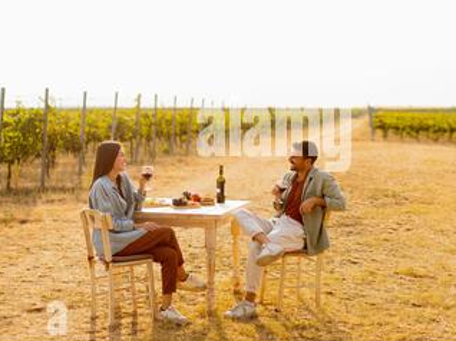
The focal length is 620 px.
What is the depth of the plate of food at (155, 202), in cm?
501.6
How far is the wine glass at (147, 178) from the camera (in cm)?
485.2
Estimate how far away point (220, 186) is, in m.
5.15
